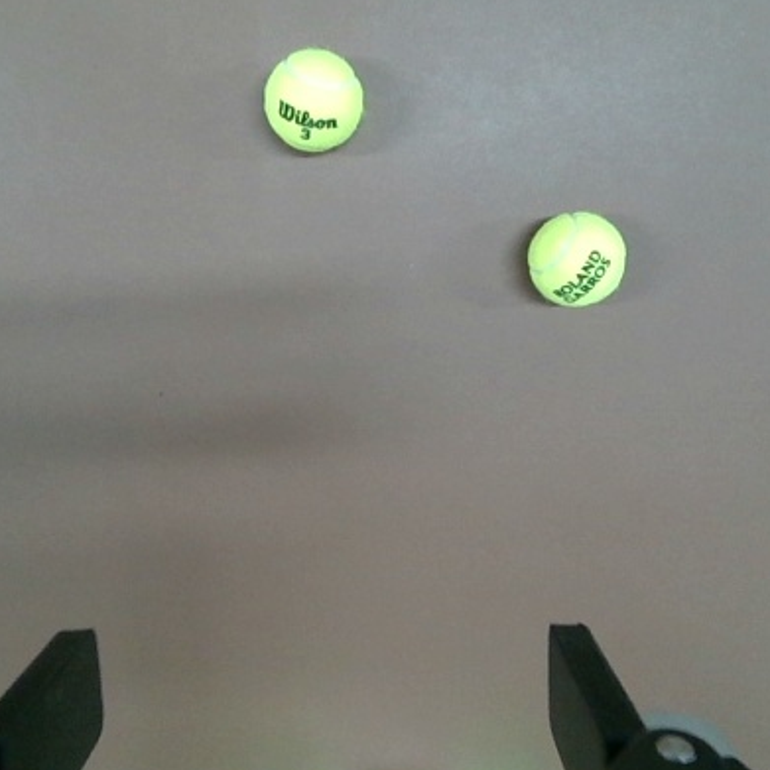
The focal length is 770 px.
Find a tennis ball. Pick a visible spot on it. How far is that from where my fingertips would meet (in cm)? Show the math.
Where the fingertips would meet: at (324, 639), depth ≈ 16.4 cm
Tennis ball: at (312, 87), depth ≈ 50.2 cm
Forward = object depth - fingertip depth = 50.2 - 16.4 = 33.8 cm
Right of the fingertips ≈ -3.1 cm
Down from the fingertips ≈ -24.1 cm
Total distance = √(forward² + right² + down²) = √(33.8² + (-3.1)² + (-24.1)²) = 41.6 cm
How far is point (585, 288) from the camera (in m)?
0.534
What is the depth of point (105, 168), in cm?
57.3
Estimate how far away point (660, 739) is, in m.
0.107
